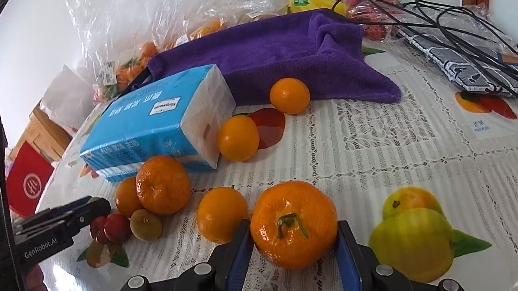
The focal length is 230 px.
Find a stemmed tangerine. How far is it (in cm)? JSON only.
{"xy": [295, 208], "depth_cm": 10.1}
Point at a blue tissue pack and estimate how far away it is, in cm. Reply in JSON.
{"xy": [155, 123], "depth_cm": 13.9}
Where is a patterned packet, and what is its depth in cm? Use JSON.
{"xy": [469, 78], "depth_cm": 16.2}
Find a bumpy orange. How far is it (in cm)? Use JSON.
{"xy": [163, 184], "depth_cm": 13.5}
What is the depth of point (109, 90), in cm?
37.3
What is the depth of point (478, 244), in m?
0.10
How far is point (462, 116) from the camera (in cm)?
15.6
